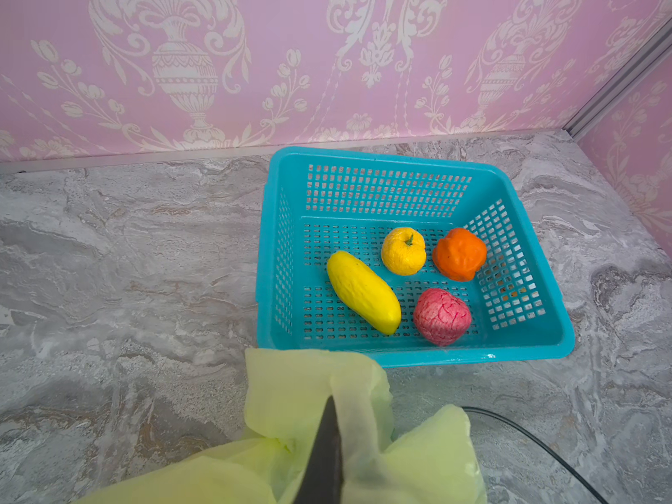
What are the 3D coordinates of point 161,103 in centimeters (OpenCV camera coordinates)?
(-26.0, -20.7, 42.6)

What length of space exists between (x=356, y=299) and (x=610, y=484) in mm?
387

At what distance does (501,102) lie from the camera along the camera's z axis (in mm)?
589

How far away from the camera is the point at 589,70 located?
0.575 m

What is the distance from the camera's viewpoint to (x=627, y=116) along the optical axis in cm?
62.0

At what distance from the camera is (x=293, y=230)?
1.396ft

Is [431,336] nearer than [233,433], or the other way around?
[233,433]

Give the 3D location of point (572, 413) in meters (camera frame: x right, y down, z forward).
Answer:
(0.325, 0.207, 0.382)

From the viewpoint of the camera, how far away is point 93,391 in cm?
31.7

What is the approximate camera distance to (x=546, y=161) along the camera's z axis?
0.621m

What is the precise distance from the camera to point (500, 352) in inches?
11.49

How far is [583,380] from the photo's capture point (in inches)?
15.98

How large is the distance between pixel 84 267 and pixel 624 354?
79.2 cm

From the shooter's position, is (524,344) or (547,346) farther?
(524,344)

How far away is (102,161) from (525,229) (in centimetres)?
63.3

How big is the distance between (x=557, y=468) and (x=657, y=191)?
0.620 m

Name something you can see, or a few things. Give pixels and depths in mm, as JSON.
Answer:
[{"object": "long yellow fruit", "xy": [362, 292], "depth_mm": 359}, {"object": "teal basket", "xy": [380, 158], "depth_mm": 394}]

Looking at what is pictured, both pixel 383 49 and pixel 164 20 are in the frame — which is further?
pixel 383 49
